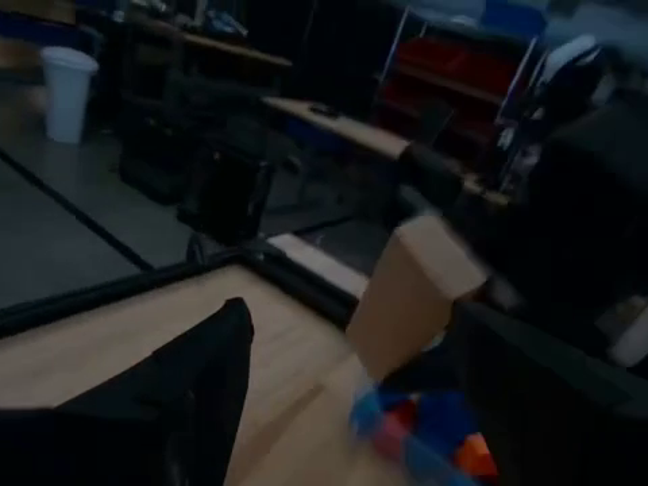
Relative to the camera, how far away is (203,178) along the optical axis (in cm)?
251.3

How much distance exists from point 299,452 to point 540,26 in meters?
3.913

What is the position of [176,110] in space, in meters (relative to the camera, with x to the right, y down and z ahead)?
(-1.083, -0.974, 3.183)

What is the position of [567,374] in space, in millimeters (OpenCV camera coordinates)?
(38, 21, 68)

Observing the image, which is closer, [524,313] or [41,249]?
[524,313]

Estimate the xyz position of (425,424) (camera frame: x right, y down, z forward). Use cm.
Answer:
(10.7, 19.0, 45.6)

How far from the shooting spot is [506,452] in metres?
0.082

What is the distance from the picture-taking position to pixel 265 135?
382.9cm

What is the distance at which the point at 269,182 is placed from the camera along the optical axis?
2484mm

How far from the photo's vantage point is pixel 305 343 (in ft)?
1.922

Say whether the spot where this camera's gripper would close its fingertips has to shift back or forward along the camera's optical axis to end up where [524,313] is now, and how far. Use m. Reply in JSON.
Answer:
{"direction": "forward", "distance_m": 0.084}

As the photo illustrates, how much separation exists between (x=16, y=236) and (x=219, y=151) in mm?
1067

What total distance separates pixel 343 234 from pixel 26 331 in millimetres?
2862

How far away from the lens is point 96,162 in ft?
10.094

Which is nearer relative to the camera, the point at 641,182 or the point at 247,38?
the point at 641,182

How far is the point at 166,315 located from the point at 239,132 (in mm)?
3339

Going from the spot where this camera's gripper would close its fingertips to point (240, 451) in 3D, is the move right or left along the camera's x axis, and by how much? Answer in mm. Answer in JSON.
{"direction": "left", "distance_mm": 86}

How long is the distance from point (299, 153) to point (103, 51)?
5.792 ft

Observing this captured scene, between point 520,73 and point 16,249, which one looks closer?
point 16,249

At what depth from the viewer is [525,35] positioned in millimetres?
3422

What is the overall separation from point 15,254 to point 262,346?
73.23 inches

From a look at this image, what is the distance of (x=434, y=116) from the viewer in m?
3.327

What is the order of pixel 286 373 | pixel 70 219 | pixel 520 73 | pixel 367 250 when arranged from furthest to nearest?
1. pixel 520 73
2. pixel 367 250
3. pixel 70 219
4. pixel 286 373

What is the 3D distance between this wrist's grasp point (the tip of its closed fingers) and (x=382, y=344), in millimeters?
75

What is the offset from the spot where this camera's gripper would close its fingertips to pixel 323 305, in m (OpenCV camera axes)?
(-0.009, 0.075, 0.550)

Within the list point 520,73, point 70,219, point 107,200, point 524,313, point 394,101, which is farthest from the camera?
point 394,101

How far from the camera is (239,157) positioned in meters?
2.384
